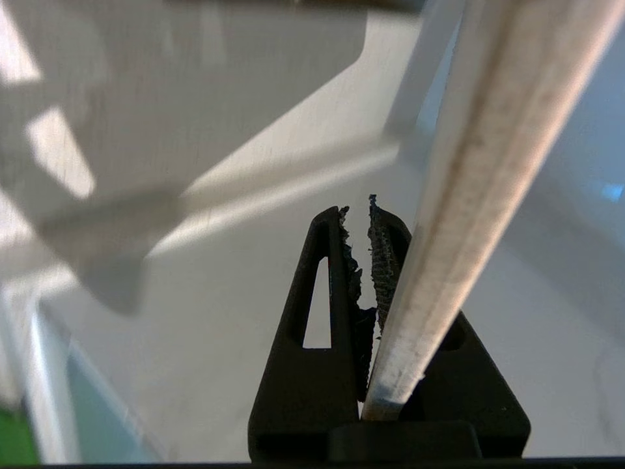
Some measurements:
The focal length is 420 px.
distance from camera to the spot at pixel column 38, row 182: 24.6 centimetres
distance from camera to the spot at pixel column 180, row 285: 28.8 centimetres
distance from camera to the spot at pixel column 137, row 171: 31.5 centimetres
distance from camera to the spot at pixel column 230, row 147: 41.5 centimetres
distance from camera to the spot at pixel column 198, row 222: 34.2 centimetres
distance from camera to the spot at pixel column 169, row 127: 33.3 centimetres
